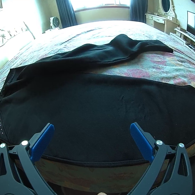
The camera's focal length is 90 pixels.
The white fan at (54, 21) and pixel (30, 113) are 2770 mm apart.
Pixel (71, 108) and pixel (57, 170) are 119 mm apart.
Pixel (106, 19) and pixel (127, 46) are 2868 mm apart.
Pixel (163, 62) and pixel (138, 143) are 312 mm apart.
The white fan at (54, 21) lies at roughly 1668 mm from the camera.
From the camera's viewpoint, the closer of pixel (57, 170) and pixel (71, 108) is pixel (57, 170).
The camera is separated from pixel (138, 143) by 84 mm.
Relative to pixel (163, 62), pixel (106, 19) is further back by 1844 mm.
